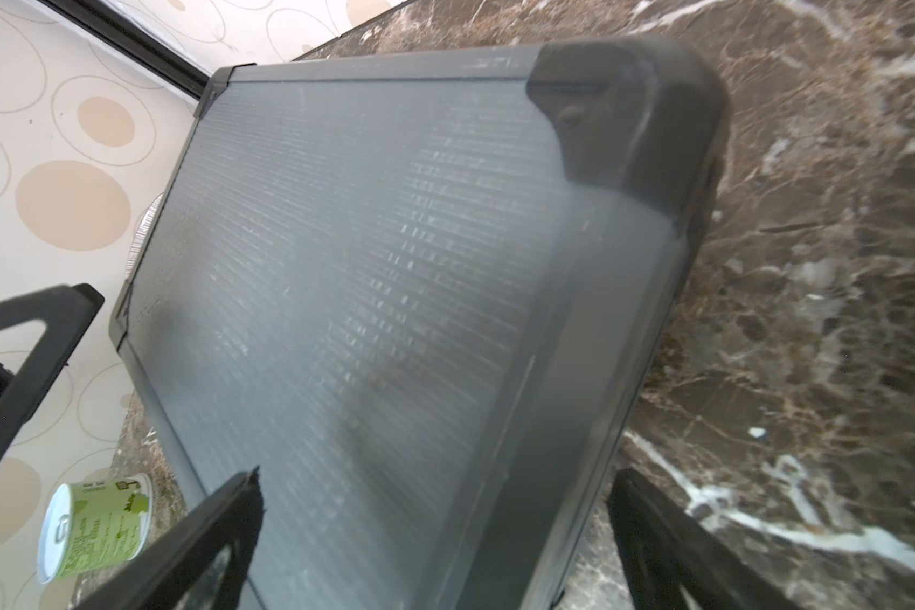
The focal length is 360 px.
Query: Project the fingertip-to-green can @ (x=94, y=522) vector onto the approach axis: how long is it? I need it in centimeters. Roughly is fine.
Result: 14
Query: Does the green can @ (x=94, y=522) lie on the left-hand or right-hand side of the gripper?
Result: left
